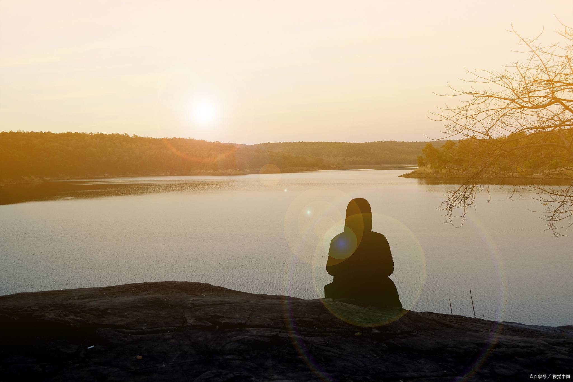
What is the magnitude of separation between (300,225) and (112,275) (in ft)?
31.5

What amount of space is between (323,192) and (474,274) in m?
25.5

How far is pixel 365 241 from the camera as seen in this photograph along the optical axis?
436cm

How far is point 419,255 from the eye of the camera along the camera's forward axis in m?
11.3

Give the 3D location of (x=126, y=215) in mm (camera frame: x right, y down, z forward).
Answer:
(-9874, 1483, 22125)

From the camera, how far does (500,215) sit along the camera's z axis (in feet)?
61.5

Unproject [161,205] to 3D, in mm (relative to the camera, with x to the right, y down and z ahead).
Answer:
(-9408, 1096, 27031)

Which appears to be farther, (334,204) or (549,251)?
(334,204)

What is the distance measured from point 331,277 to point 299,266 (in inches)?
52.1

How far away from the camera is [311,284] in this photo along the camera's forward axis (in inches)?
337

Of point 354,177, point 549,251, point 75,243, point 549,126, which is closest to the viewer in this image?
point 549,126

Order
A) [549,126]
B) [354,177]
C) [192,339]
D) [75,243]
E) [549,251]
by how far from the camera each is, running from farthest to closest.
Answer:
1. [354,177]
2. [75,243]
3. [549,251]
4. [549,126]
5. [192,339]

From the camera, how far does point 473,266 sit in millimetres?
10094

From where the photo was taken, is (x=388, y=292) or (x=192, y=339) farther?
(x=388, y=292)

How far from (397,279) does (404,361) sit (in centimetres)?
638

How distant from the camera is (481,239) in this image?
13.6 meters

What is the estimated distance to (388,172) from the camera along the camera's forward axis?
74438mm

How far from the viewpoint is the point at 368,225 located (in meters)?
4.33

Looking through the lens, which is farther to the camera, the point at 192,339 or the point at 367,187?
the point at 367,187

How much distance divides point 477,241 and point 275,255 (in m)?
7.69

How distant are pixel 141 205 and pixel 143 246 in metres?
15.1

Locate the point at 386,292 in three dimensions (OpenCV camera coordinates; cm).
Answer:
(122, 124, 436)

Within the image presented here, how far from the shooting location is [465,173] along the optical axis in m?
5.78
